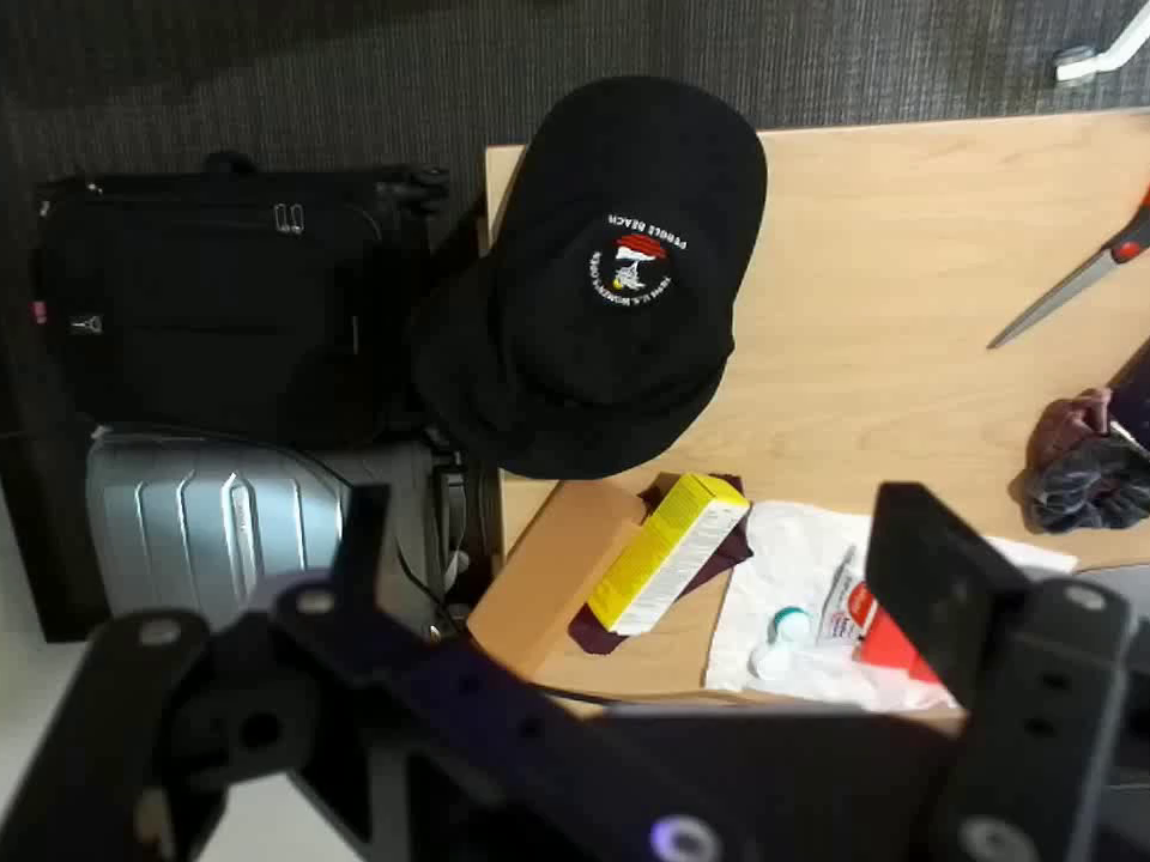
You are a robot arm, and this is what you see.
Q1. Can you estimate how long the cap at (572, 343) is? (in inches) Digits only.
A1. 10.5

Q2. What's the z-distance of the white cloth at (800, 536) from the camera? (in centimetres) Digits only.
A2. 69.1

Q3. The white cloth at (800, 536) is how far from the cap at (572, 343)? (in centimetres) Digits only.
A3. 28.1

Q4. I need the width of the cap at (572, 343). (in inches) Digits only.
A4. 6.7

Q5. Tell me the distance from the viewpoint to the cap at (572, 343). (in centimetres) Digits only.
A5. 54.4

